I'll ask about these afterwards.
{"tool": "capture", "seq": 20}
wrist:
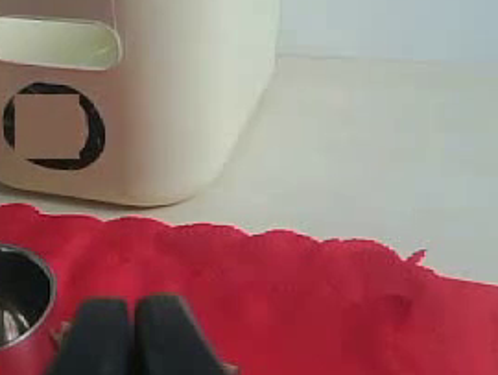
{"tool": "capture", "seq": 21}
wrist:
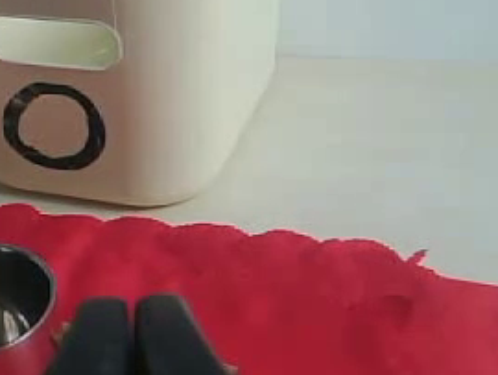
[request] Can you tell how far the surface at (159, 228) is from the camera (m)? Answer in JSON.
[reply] {"estimate_m": 0.514}
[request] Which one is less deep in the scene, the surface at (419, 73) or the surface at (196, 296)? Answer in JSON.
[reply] {"estimate": "surface at (196, 296)"}
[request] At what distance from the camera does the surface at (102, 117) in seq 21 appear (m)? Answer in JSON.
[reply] {"estimate_m": 0.511}
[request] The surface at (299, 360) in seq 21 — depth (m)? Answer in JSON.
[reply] {"estimate_m": 0.424}
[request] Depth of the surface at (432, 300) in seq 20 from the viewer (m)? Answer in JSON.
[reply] {"estimate_m": 0.453}
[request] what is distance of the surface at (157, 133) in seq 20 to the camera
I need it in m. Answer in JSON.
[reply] {"estimate_m": 0.513}
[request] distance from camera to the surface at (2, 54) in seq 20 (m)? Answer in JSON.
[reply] {"estimate_m": 0.534}
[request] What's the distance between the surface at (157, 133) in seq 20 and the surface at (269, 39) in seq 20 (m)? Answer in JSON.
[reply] {"estimate_m": 0.171}
